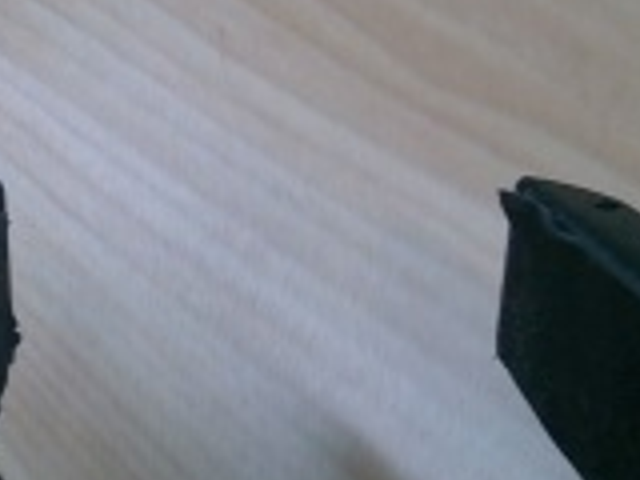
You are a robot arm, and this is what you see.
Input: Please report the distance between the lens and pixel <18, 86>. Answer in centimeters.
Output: 15.1 centimeters.
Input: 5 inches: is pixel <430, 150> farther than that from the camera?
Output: Yes.
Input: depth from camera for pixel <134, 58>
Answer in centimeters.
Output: 15.9 centimeters.
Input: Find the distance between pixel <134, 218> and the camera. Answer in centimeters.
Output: 14.3 centimeters.
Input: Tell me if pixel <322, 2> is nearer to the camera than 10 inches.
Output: Yes.
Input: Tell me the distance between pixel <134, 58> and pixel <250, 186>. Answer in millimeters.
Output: 35 millimeters.
